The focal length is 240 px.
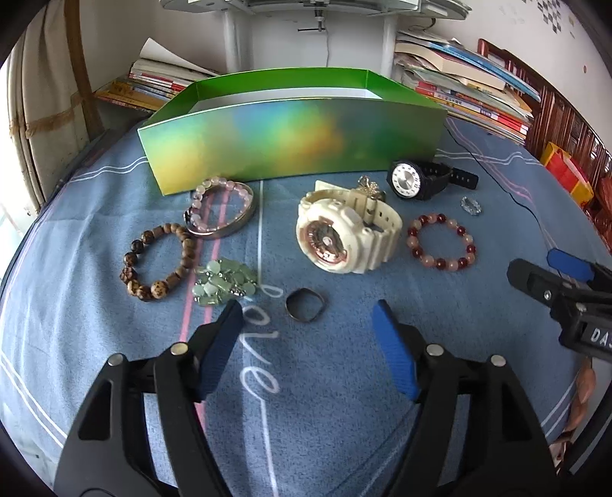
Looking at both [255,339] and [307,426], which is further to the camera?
[255,339]

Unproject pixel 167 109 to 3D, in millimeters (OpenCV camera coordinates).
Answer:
(-145, -139, 185)

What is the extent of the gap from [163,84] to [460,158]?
20.68 inches

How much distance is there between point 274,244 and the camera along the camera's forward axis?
0.156m

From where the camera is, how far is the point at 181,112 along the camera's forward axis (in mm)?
224

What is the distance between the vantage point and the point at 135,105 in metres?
0.331

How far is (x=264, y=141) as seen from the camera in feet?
0.569

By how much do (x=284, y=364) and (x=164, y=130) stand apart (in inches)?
7.23

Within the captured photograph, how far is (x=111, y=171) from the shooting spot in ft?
0.780

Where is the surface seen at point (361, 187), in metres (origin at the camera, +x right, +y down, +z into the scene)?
(0.043, -0.043, 0.176)

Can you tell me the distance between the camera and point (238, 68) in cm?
39.9

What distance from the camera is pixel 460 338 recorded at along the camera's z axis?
4.31 inches

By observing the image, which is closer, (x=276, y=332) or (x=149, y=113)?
(x=276, y=332)

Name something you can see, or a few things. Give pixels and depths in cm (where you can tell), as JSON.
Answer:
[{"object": "green box", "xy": [268, 141], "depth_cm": 17.5}, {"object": "dark ring", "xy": [306, 304]}]

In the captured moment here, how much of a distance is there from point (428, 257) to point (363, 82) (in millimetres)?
316

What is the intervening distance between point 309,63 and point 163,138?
481mm

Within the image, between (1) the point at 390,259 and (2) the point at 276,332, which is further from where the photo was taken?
(1) the point at 390,259

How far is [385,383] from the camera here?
0.098 meters
